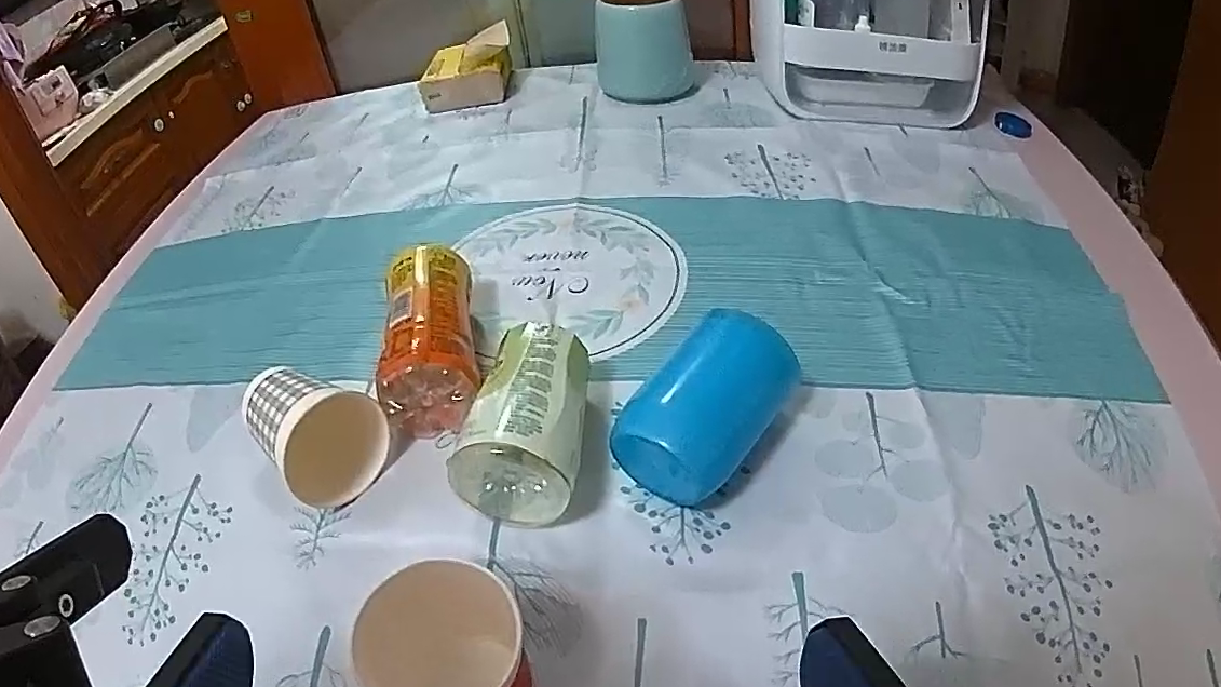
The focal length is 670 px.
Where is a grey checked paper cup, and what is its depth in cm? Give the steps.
Location: (313, 433)
Edges: (272, 461), (371, 393)
Size in the image = √((371 - 272)² + (461 - 393)²) = 120 px
Physical size ≈ 7.7 cm
Distance = focal length × physical size / size in the image = 670 × 7.7 / 120 = 43.0 cm
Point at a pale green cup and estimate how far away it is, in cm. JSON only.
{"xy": [524, 422], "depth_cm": 36.7}
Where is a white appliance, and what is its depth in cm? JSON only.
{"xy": [878, 23], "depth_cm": 59.1}
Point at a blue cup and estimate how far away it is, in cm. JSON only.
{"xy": [705, 406], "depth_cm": 36.6}
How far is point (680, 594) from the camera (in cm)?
36.1
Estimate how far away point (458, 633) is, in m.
0.285
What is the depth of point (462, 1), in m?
0.879
